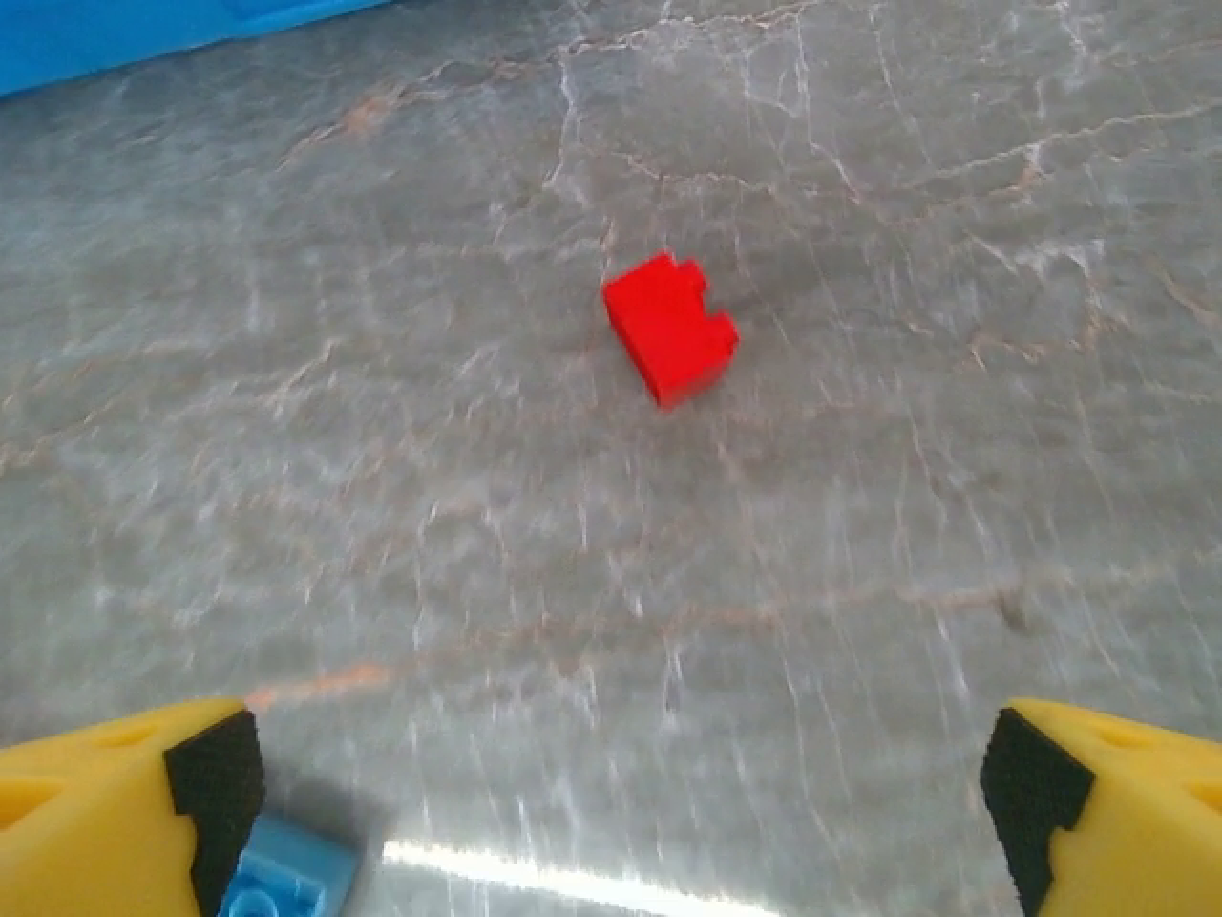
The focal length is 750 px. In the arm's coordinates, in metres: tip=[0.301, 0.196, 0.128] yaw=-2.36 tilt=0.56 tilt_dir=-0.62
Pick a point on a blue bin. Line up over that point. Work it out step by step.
Blue bin: at (52, 39)
Going straight down, the gripper lands at: (663, 621)
Gap right in the picture: about -0.158 m
Gap up in the picture: about 0.154 m
Picture right, in the arm's axes = (cos(yaw), sin(yaw)) = (cos(-2.36), sin(-2.36)) = (-0.710, -0.704)
Picture up, in the arm's axes = (-sin(yaw), cos(yaw)) = (0.704, -0.710)
Move = gap right * picture right + gap up * picture up = -0.158 * (-0.710, -0.704) + 0.154 * (0.704, -0.710) = (0.221, 0.002) m
Target = tip + move = (0.301, 0.196) + (0.221, 0.002) = (0.522, 0.198) m
Length of the move = sqrt(0.221^2 + 0.002^2) = 0.221 m
Lined up to begin with (within 0.02 m)? 0.221 >= 0.02, so no
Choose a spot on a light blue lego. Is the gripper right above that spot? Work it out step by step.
Light blue lego: at (294, 874)
Going straight down, the gripper lands at: (663, 621)
Gap right in the picture: about -0.092 m
Gap up in the picture: about -0.060 m
Picture right, in the arm's axes = (cos(yaw), sin(yaw)) = (cos(-2.36), sin(-2.36)) = (-0.710, -0.704)
Picture up, in the arm's axes = (-sin(yaw), cos(yaw)) = (0.704, -0.710)
Move = gap right * picture right + gap up * picture up = -0.092 * (-0.710, -0.704) + (-0.060) * (0.704, -0.710) = (0.023, 0.107) m
Target = tip + move = (0.301, 0.196) + (0.023, 0.107) = (0.324, 0.303) m
Length of the move = sqrt(0.023^2 + 0.107^2) = 0.109 m
Lined up (within 0.02 m)? 0.109 >= 0.02, so no
